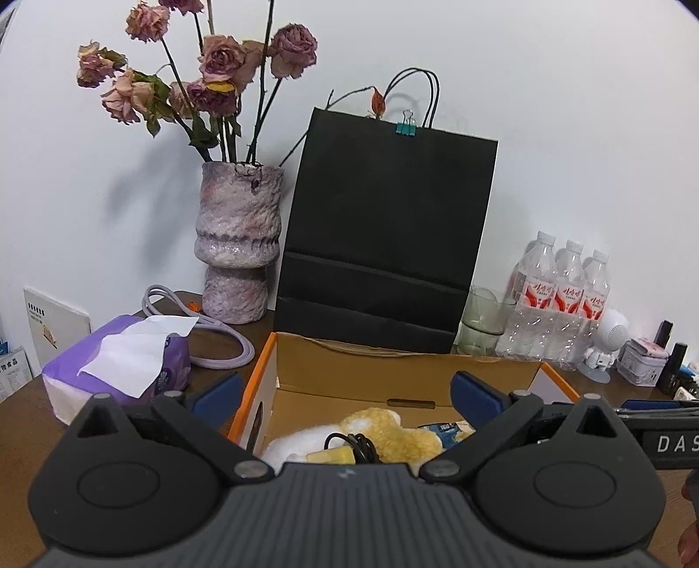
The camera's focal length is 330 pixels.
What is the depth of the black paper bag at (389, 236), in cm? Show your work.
Actual span ≈ 24.9 cm
Edges: (289, 218), (477, 252)
Apparent span = √((477 − 289)² + (252 − 218)²) = 191 px
Depth = focal length × actual span / apparent span = 330 × 24.9 / 191 = 43.0 cm
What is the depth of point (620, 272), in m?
0.478
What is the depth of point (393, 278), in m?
0.428
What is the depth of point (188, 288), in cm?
59.9
